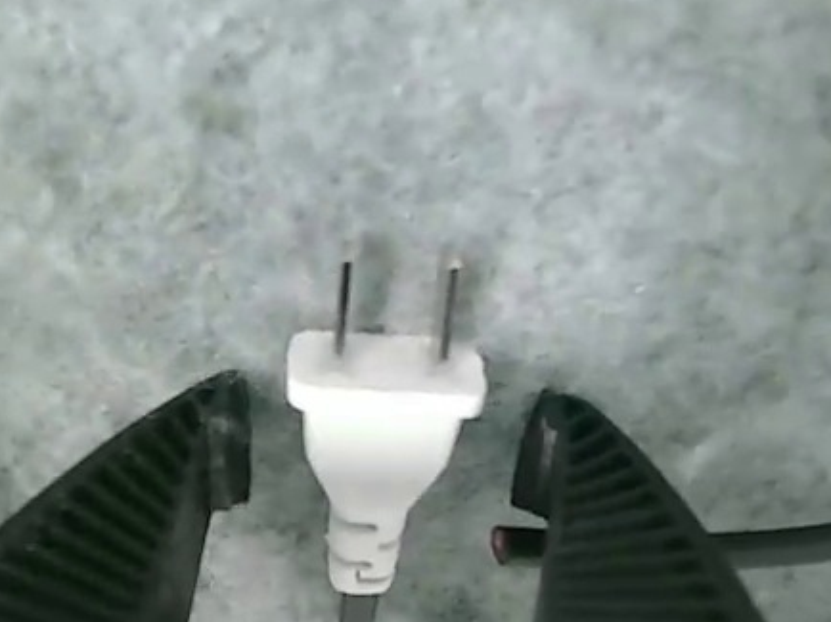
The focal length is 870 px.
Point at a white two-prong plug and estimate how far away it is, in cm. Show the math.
Location: (385, 400)
Opposite edges: (304, 441), (483, 400)
Size in pixels = sqrt((483 - 304)**2 + (441 - 400)**2) = 184 px
True size ~ 2.5 cm
Distance from the camera = focal length * true size / size in pixels = 870 * 2.5 / 184 = 11.8 cm
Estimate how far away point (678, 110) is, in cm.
10.7
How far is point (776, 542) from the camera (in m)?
0.14
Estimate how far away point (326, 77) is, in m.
0.10
